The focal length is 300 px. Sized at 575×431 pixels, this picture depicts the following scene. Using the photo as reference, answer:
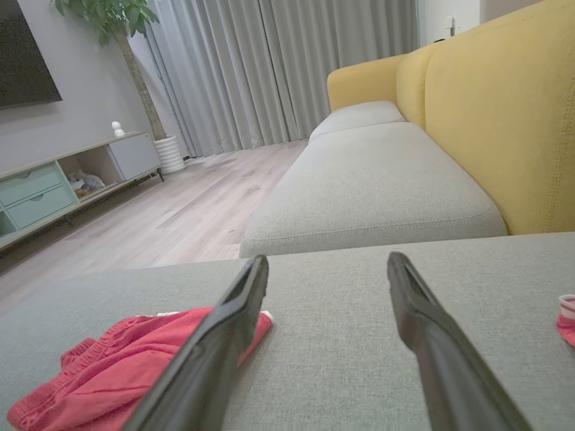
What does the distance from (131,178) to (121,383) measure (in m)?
2.86

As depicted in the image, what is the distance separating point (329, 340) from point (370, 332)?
4.0 cm

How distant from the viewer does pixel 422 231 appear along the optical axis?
1.751 ft

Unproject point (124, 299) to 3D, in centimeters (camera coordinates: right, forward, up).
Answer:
(-23.6, 45.0, -12.4)

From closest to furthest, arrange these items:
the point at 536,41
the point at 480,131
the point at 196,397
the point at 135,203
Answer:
the point at 196,397 < the point at 536,41 < the point at 480,131 < the point at 135,203

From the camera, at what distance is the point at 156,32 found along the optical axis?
367.9cm

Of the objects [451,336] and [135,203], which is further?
[135,203]

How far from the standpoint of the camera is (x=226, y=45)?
3559 mm

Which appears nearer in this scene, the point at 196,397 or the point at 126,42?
the point at 196,397

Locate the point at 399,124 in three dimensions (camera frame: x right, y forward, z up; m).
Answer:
(0.528, 1.378, 0.432)

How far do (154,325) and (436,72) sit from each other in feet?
4.23

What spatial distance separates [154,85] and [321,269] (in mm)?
4045

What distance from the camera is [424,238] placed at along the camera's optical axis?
1.746ft

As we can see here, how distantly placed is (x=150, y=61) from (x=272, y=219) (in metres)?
3.87

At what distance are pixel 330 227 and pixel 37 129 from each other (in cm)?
275.9

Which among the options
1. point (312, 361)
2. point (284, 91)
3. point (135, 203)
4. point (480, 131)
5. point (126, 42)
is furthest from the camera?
point (284, 91)

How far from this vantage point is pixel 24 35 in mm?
2366

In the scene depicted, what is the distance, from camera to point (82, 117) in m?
2.79

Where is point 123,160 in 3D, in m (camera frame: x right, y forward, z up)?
(-1.376, 2.710, 0.457)

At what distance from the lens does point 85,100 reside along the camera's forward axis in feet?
9.31

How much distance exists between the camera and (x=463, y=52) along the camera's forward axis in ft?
2.65

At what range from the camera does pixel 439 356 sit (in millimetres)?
64

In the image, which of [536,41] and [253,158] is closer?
[536,41]
